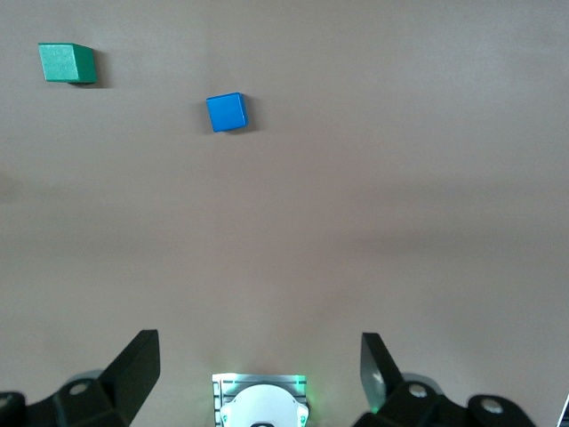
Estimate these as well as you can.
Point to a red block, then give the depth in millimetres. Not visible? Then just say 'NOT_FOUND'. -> NOT_FOUND
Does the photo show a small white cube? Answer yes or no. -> no
What is the depth value of the small green cube? I need it in millimetres. Not visible? Then just say 'NOT_FOUND'. -> around 475 mm
